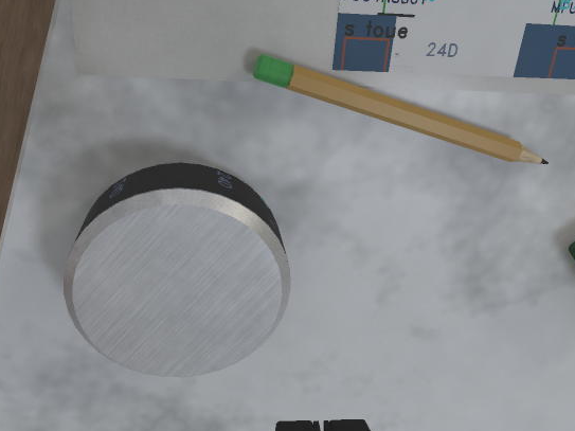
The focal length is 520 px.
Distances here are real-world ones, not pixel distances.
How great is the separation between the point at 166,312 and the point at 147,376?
0.241 feet

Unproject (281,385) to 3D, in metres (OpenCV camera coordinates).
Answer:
(-0.003, 0.087, 0.267)

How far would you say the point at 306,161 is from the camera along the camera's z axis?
0.214 metres

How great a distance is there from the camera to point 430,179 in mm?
227

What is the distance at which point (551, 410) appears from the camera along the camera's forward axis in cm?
30.6

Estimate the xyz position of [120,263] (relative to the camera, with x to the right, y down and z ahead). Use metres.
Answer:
(-0.060, 0.017, 0.183)

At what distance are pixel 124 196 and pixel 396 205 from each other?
117 millimetres

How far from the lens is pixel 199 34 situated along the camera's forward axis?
0.186 m

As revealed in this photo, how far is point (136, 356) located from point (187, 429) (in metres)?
0.089

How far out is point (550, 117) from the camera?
0.729ft

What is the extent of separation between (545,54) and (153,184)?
0.538 feet

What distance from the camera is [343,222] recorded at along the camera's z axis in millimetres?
230

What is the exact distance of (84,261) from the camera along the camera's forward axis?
0.181 m

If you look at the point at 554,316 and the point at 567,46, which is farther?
the point at 554,316

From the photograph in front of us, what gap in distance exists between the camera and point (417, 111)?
20.4 centimetres
